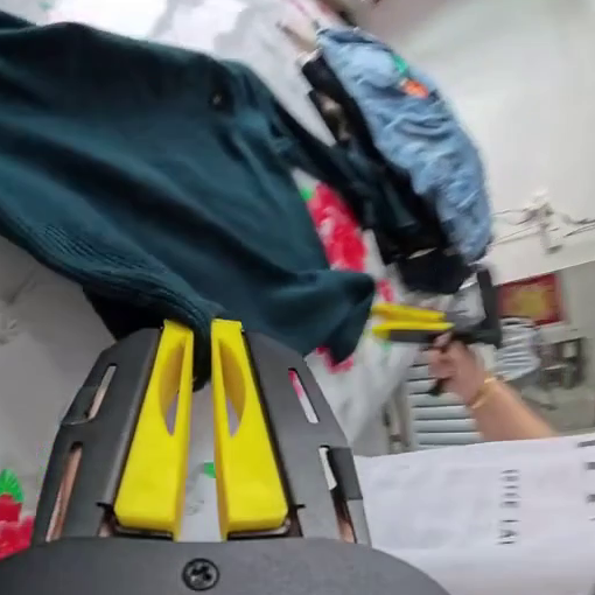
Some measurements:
dark green long-sleeve shirt in view - True.
